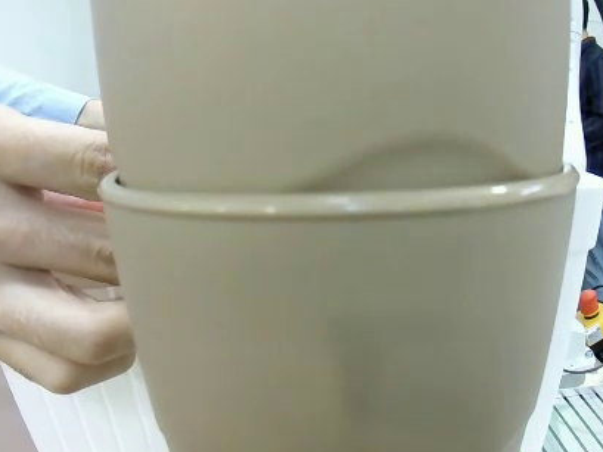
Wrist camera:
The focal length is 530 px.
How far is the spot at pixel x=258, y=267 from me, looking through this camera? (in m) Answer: 0.064 metres
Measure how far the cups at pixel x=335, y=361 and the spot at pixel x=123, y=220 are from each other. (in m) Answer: 0.035 metres
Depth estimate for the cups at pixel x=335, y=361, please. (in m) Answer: 0.066 metres
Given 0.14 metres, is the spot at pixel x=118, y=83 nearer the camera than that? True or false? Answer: True
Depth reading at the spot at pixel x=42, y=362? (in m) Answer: 0.146 metres
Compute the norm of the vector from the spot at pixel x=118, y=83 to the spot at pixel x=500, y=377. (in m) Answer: 0.069 metres
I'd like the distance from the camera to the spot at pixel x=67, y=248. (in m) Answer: 0.143 metres
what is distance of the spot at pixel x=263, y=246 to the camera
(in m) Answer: 0.063 metres
